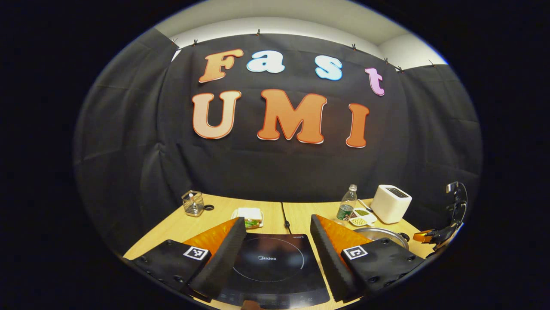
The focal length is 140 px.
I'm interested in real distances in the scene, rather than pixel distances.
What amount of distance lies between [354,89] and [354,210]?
0.74 m

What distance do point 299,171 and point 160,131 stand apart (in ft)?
2.81

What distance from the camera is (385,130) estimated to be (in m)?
0.64

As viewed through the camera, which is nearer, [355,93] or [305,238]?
[305,238]

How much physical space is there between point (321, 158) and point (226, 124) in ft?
1.78

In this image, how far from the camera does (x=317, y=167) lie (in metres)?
0.72

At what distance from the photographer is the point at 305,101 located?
0.64 metres

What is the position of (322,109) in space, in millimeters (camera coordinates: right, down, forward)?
(250, -274, 640)

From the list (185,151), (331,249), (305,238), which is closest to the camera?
(331,249)

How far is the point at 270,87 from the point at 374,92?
0.64 meters

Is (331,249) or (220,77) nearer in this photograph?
(331,249)

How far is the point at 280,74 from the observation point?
0.60 metres

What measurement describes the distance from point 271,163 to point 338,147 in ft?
1.23

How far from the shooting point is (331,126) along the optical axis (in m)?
0.66

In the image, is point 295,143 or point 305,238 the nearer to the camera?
point 305,238

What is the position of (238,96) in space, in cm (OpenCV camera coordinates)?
(-18.3, -34.6, 62.8)

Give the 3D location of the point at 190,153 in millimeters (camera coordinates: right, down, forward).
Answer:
(-494, -15, 707)

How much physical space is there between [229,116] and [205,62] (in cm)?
46.6

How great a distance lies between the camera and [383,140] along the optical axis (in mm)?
651

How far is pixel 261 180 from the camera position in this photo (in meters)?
0.76

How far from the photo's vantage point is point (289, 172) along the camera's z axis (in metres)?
0.75

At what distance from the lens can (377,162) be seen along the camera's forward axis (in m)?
0.68

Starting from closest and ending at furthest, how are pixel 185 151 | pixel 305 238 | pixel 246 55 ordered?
pixel 305 238 < pixel 246 55 < pixel 185 151
